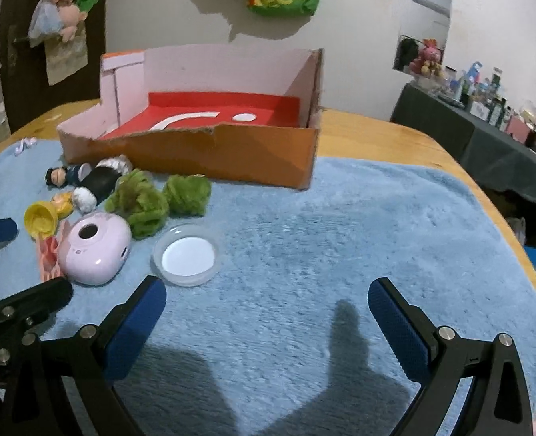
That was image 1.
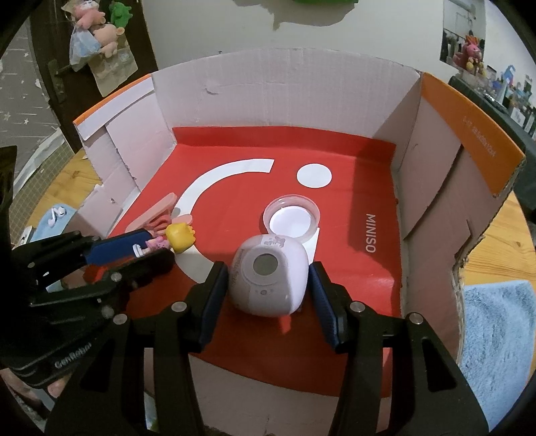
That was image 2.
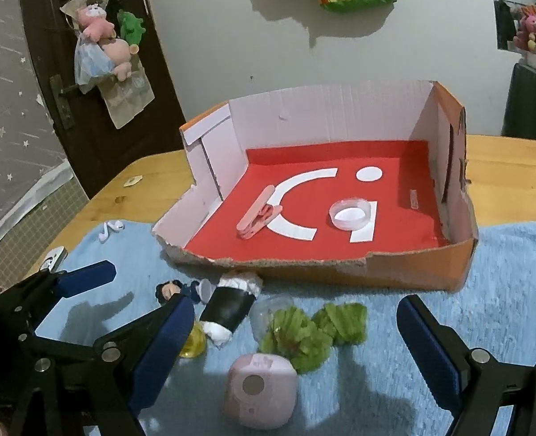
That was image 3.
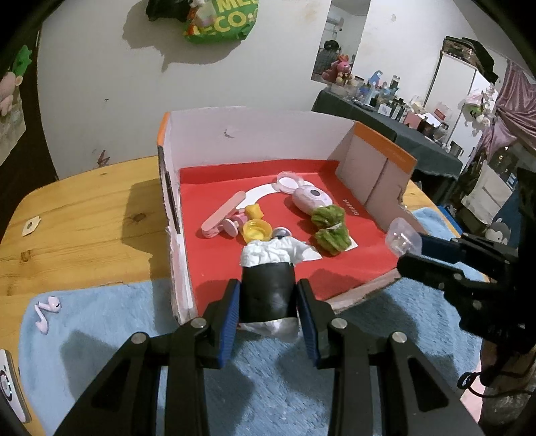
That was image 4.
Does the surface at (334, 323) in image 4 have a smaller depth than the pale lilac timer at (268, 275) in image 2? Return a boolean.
True

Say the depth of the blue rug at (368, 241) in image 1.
~164 mm

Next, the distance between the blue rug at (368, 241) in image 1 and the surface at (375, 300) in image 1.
~69 mm

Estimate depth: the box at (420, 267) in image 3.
~154 mm

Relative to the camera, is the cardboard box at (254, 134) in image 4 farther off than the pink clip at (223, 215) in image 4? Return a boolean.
True

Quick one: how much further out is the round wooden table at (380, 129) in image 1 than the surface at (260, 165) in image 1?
~202 mm

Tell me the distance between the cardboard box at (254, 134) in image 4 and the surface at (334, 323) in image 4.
~247 mm

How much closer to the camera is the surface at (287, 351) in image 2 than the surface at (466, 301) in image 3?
60 mm

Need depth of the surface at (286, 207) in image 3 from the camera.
~309 mm

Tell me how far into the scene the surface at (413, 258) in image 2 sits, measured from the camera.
~118 mm

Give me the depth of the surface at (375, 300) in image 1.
~102 mm

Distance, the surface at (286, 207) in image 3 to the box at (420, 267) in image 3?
~178 mm

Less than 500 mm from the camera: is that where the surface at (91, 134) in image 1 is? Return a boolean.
True

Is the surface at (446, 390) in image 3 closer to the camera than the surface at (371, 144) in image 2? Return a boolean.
True

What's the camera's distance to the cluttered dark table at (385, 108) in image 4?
~1003 mm

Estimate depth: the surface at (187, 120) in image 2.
~216 mm

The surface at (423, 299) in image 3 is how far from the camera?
~173 mm

